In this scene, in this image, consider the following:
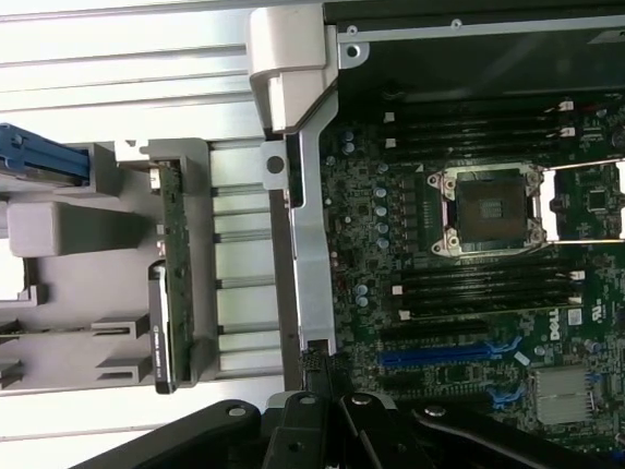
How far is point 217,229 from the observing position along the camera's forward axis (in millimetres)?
369

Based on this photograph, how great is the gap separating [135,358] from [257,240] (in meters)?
0.144

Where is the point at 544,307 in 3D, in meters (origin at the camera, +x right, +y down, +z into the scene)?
(0.190, 0.060, 0.354)

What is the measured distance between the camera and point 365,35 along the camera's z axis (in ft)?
0.667

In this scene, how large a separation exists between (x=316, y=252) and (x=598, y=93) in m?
0.302

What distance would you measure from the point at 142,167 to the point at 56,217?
0.066 metres

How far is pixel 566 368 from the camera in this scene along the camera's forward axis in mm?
360

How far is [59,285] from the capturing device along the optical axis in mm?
357

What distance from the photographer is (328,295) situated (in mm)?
203

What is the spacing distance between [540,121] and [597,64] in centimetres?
6.5

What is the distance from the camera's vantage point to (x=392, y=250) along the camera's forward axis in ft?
1.166

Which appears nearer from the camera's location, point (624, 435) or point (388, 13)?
point (388, 13)

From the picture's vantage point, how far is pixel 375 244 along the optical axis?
354mm

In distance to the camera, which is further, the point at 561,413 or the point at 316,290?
the point at 561,413

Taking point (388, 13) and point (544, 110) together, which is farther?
point (544, 110)

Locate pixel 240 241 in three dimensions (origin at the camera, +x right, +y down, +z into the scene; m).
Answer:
(-0.062, 0.006, 0.369)

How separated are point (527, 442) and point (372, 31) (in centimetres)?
18.0

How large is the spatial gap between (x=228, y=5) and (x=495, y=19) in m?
0.244

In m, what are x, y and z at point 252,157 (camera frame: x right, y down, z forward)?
(-0.052, -0.066, 0.368)

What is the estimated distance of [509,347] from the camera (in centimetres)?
35.3

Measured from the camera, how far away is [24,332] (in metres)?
0.347
